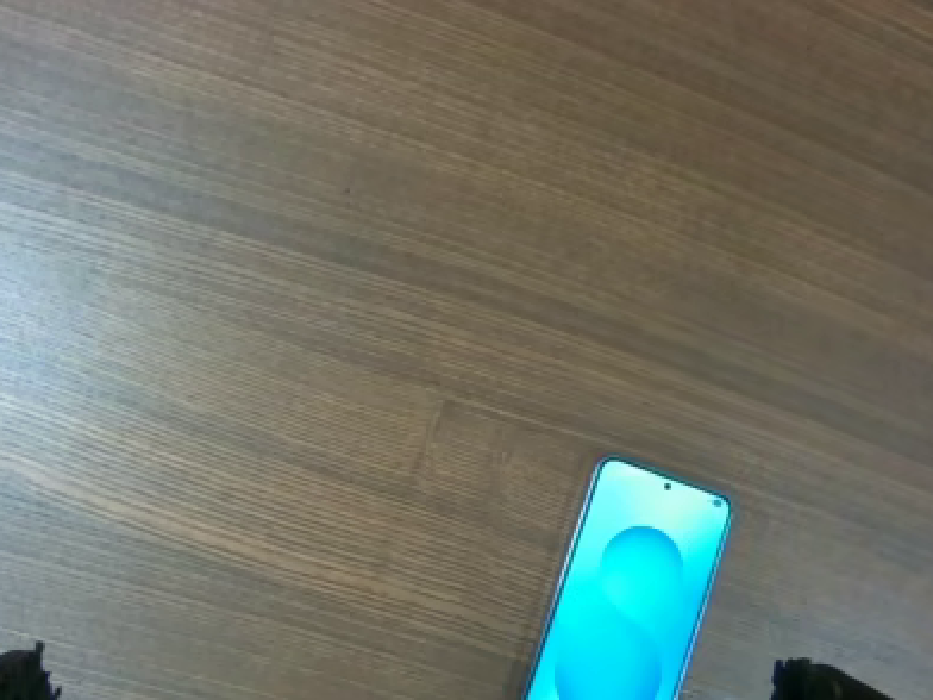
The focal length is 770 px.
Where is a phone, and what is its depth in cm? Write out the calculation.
Location: (650, 532)
Endpoints: (553, 604), (691, 648)
Apparent span = √((691 - 553)² + (648 - 604)²) = 145 px
Real span ≈ 6.9 cm
Depth = focal length × real span / apparent span = 770 × 6.9 / 145 = 36.6 cm
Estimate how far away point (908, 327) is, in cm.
39.6
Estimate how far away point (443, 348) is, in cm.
36.2
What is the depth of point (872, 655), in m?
0.383
